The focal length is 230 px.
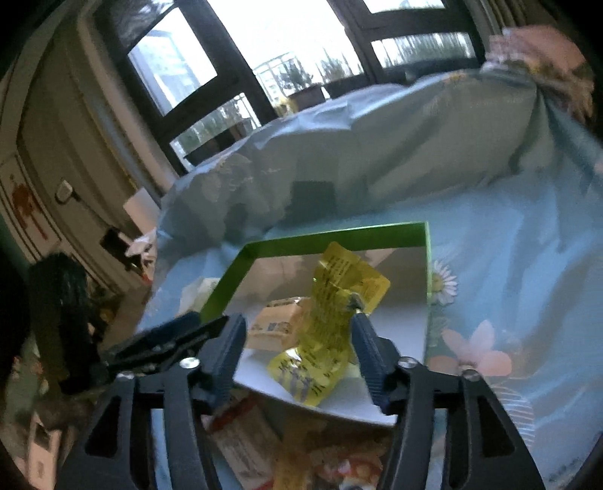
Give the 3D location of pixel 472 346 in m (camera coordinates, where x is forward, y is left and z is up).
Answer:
(0.161, -0.161, -0.082)

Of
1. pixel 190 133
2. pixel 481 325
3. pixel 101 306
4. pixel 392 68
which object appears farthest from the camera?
pixel 101 306

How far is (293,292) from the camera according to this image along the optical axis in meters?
0.338

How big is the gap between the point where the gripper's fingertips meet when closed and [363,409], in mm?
127

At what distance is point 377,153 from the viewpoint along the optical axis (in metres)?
0.406

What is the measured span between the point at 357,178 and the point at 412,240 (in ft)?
0.781

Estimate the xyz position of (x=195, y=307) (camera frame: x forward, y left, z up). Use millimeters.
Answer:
(328, 161, -76)

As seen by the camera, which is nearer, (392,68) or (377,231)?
(377,231)

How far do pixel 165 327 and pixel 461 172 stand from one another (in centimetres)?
50.9

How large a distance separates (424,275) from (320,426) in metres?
0.199

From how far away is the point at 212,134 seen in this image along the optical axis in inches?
44.84

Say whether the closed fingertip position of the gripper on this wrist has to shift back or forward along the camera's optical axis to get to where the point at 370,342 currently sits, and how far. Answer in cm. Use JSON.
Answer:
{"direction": "back", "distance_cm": 3.9}

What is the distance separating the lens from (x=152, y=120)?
1002mm

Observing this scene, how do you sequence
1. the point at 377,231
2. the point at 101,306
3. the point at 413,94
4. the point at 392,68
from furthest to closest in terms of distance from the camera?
1. the point at 101,306
2. the point at 392,68
3. the point at 413,94
4. the point at 377,231

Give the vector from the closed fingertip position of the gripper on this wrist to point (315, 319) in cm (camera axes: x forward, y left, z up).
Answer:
(9.2, -1.4, -2.3)

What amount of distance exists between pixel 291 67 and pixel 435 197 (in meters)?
1.033

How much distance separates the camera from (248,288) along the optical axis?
14.07 inches

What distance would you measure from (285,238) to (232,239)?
0.878 feet

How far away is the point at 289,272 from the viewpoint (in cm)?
35.7

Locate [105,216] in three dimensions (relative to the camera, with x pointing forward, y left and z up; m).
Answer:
(1.208, 1.383, 0.297)

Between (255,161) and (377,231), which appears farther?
(255,161)

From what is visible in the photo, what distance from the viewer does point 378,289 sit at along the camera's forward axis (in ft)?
0.705

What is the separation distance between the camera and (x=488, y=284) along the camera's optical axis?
0.195 meters

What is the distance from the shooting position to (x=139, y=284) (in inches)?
69.32

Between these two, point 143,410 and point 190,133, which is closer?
point 143,410

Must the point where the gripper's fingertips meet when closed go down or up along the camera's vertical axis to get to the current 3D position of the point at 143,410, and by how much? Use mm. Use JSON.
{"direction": "down", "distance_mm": 18}

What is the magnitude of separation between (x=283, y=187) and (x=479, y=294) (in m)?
0.432
